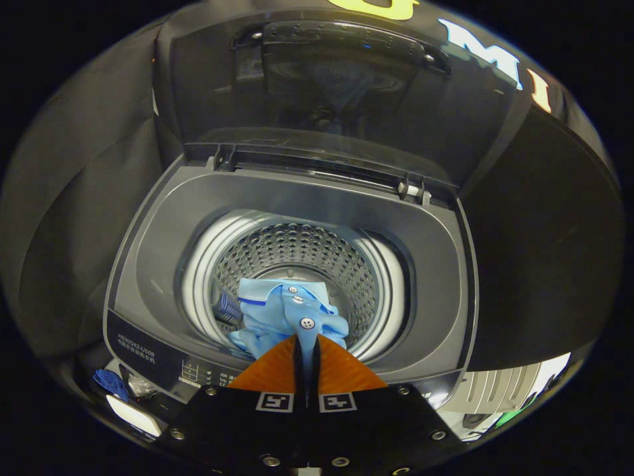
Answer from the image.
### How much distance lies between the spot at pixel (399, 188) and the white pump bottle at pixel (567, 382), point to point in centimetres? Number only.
No white pump bottle visible.

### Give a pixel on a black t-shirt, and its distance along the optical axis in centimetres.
Not in the image.

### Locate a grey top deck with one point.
(162, 264)

